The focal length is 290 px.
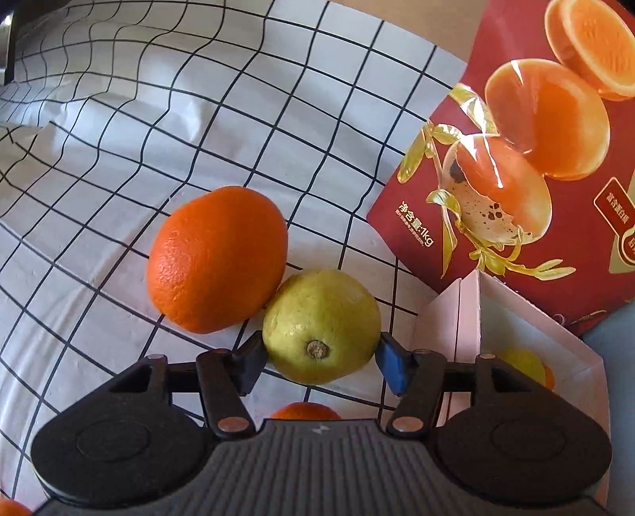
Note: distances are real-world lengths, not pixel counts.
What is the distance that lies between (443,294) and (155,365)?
17.6cm

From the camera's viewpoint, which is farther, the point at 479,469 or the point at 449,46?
the point at 449,46

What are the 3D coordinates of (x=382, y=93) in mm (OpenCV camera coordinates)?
(54, -149, 221)

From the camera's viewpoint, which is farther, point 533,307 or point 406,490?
point 533,307

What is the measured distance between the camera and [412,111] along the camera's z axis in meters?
0.23

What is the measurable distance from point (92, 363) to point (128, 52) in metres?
0.26

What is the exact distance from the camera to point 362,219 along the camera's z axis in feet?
0.85

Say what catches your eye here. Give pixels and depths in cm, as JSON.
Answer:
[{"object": "yellow-green lemon", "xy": [322, 326], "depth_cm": 12.2}, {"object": "large orange", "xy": [216, 258], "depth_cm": 12.0}, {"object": "pink box", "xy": [468, 314], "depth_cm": 15.0}]

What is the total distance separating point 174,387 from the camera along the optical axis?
0.254 feet

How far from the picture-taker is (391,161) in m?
0.26

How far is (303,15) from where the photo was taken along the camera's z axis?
18.1cm

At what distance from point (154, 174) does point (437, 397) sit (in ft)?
0.82

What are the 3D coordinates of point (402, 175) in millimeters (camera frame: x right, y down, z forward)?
(63, -71, 217)

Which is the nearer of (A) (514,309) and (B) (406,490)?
(B) (406,490)

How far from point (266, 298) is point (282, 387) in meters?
0.05

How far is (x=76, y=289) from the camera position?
0.14m

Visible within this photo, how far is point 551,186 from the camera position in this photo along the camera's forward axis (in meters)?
0.14

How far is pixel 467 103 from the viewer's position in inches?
6.14
